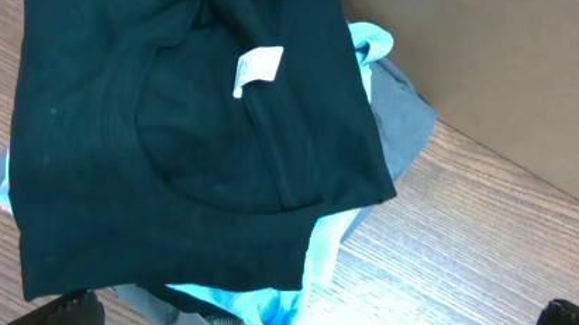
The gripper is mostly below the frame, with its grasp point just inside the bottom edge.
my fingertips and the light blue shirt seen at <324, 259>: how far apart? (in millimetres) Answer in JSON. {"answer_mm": 211}
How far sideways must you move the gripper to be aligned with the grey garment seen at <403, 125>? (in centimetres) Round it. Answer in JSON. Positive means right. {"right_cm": 7}
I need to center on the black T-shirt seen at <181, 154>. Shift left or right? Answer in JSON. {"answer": "left"}
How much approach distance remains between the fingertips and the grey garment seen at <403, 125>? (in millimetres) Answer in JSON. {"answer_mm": 314}
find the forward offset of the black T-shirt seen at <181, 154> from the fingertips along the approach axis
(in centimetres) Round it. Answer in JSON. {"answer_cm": 17}
